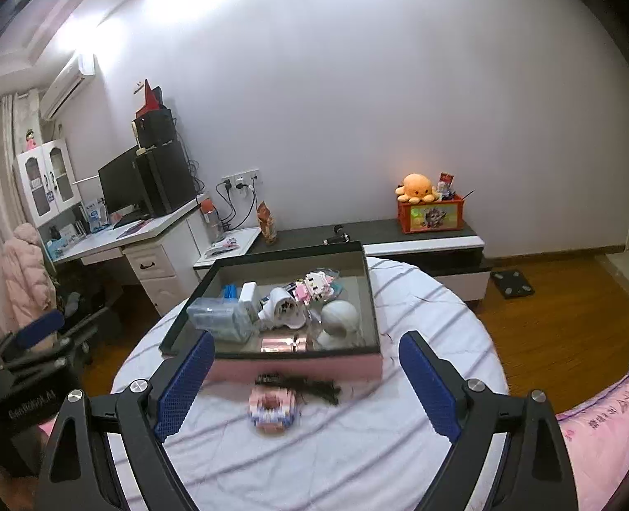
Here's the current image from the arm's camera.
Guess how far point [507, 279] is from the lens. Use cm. It's 129.5 cm away.
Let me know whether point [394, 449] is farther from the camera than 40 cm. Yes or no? no
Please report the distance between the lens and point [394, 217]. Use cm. Approximately 141.1 cm.
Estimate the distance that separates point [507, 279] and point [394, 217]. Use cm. Around 87.4 cm.
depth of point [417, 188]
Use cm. Its depth is about 111.5 cm.
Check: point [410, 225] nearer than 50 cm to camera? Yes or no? no
